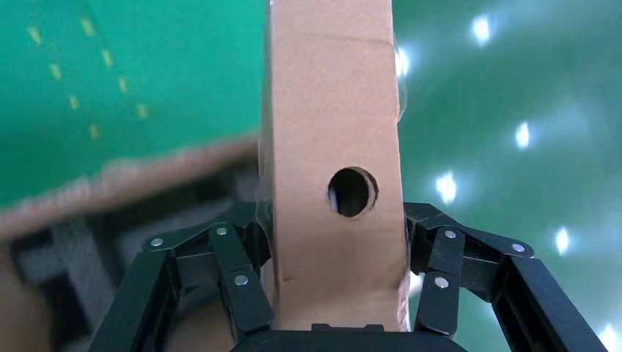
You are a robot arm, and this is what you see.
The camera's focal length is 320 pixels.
Question: Would you say pixel <518, 17> sits under 130 centimeters away from the camera? Write 1 for yes and 0 for no.
Answer: 1

Question: Tell me the distance from the viewpoint to pixel <578, 254>. Answer in cm. Answer in a sentence.
Answer: Looking through the camera, pixel <578, 254> is about 73.1 centimeters away.

Question: distance from camera to pixel <568, 75> in cm? Answer in a sentence.
Answer: Pixel <568, 75> sits 74.6 centimeters from the camera.

Question: What's the range from the camera to pixel <518, 213> in cm? Answer in a sentence.
Answer: Pixel <518, 213> is at a depth of 72.2 centimeters.

Question: Depth order question: does pixel <107, 18> come after pixel <549, 170> going away from the camera? Write 1 for yes and 0 for no.
Answer: 0

Question: Work out how far pixel <518, 213> is from pixel <107, 18>. Answer in cm. Answer in a sentence.
Answer: The distance from pixel <518, 213> to pixel <107, 18> is 90.6 centimeters.

Question: What is the depth value of pixel <555, 64> in cm? Answer in a sentence.
Answer: From the lens, pixel <555, 64> is about 74.2 centimeters away.

Question: Distance, pixel <518, 17> to pixel <555, 64> in cm? Answer in a sentence.
Answer: As the crow flies, pixel <518, 17> to pixel <555, 64> is 14.2 centimeters.

